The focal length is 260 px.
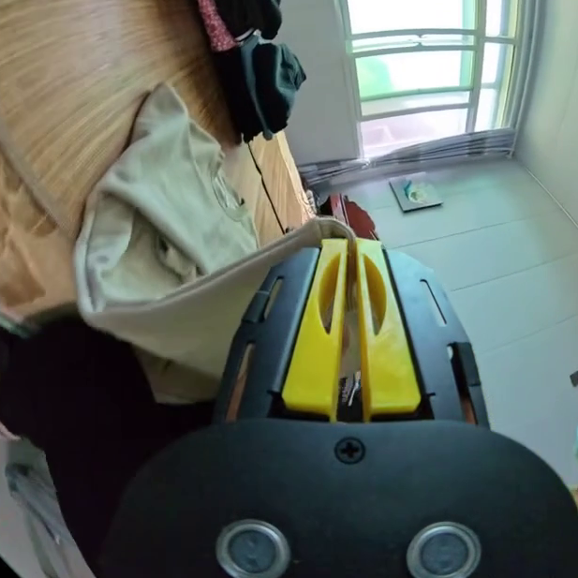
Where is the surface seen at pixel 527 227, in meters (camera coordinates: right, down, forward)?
(2.844, -0.657, 2.239)

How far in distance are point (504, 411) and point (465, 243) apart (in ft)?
6.088

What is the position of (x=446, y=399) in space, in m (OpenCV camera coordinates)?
(0.040, 0.031, 0.059)

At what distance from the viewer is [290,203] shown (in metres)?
1.855

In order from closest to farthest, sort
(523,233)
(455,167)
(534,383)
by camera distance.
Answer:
(534,383)
(523,233)
(455,167)

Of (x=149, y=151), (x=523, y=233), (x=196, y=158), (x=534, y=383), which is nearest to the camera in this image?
(x=149, y=151)

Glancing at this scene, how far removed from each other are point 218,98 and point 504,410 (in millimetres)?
2839

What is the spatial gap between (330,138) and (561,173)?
3162 millimetres

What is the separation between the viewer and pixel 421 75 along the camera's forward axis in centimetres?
226.4

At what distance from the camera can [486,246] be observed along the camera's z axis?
2372mm

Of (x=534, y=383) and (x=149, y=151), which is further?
(x=534, y=383)

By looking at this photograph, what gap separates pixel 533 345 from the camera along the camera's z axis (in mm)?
1754

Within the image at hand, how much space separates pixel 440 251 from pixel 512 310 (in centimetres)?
102.8

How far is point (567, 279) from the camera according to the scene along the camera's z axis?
5.879ft

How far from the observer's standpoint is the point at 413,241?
276.5 centimetres

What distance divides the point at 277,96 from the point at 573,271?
3.369 meters

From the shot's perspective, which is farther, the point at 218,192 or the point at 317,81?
the point at 317,81

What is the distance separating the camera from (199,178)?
20.78 inches

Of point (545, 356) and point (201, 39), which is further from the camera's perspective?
point (545, 356)

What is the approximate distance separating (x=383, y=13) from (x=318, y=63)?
0.965 metres

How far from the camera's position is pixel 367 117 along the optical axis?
9.129 ft

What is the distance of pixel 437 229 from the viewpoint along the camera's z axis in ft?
8.902

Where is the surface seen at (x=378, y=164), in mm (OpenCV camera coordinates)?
(1206, -1716, 3218)
